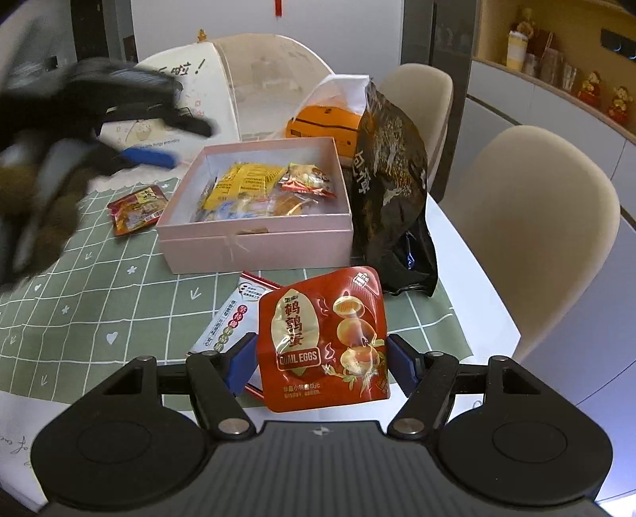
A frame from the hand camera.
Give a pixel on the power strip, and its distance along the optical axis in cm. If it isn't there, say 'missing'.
missing
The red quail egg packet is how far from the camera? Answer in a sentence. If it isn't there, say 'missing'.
Measured from the camera, the red quail egg packet is 12.7 centimetres away.
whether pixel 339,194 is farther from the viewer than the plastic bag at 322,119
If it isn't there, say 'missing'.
Nope.
